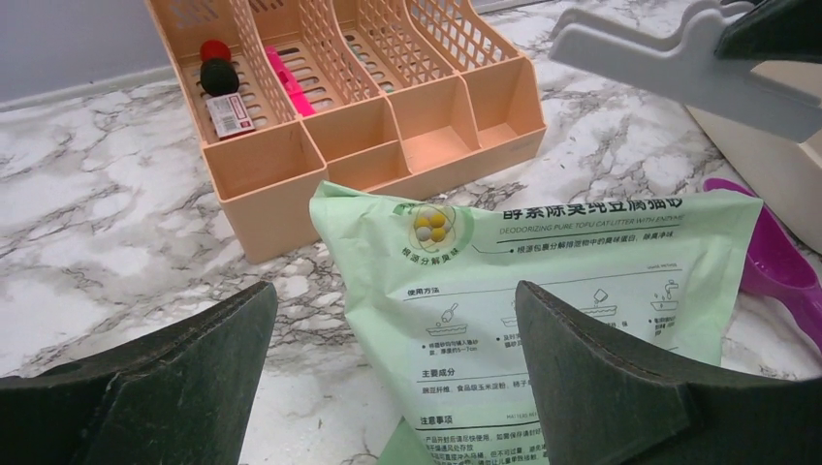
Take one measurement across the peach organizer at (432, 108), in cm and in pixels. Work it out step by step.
Real size ≈ 34.1 cm
Edges: (198, 133), (490, 27)
Size in the image = √((490 − 198)² + (133 − 27)²) = 311 px
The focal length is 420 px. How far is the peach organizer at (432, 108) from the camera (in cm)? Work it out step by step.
Depth = focal length × real size / size in the image = 420 × 34.1 / 311 = 46.1 cm
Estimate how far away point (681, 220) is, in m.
0.263
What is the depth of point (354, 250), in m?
0.250
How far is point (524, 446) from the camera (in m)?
0.218
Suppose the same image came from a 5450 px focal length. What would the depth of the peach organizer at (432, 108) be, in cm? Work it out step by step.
Depth = focal length × real size / size in the image = 5450 × 34.1 / 311 = 597.6 cm
